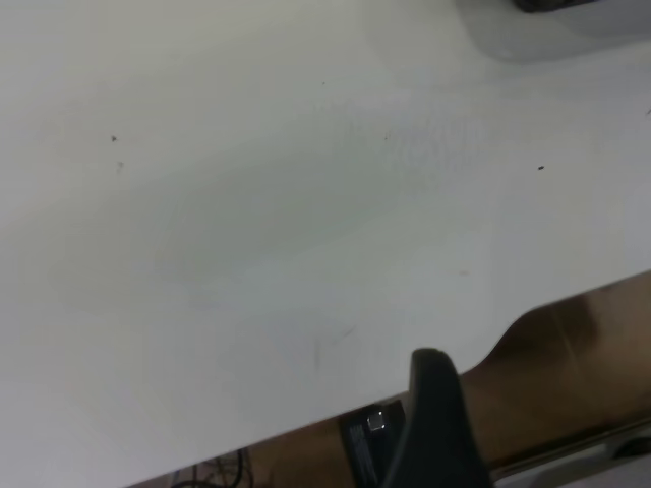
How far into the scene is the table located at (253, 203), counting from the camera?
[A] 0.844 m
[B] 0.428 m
[B] 0.428 m

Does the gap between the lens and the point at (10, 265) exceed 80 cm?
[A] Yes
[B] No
[B] No

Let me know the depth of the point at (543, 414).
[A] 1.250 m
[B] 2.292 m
[A] 1.250 m

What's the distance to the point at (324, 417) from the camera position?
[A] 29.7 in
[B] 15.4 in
[B] 15.4 in

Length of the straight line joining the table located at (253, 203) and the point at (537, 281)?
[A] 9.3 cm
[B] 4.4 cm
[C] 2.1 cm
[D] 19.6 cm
[D] 19.6 cm

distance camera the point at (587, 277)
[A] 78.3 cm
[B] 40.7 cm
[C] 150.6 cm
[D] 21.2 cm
[B] 40.7 cm

